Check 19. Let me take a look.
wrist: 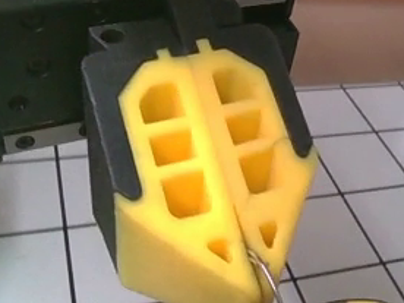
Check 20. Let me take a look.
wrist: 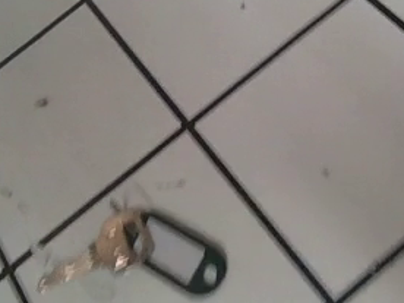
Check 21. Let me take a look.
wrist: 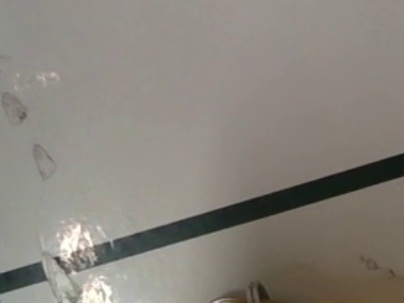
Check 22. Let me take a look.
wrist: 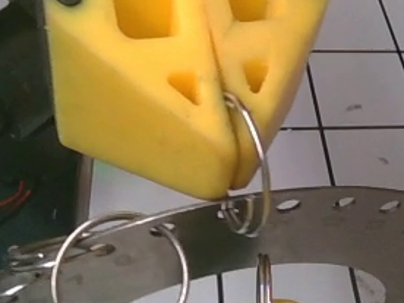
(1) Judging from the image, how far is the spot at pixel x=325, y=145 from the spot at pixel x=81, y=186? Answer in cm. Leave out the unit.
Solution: 21.0
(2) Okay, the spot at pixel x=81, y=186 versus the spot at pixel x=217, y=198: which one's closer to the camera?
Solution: spot at pixel x=217, y=198
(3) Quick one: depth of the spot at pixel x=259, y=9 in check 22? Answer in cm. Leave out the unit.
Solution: 10.6
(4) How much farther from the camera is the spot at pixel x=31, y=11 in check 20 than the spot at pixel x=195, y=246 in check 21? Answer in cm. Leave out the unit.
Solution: 20.7
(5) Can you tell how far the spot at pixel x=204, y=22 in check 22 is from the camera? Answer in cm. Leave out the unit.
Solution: 9.5
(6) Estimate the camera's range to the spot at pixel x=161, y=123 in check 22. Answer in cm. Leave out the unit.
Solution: 9.3
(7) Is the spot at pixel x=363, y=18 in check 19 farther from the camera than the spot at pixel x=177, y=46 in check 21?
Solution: Yes.
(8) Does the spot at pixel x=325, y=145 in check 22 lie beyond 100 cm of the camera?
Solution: No.
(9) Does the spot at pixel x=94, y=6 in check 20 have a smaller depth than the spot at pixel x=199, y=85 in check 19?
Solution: No.
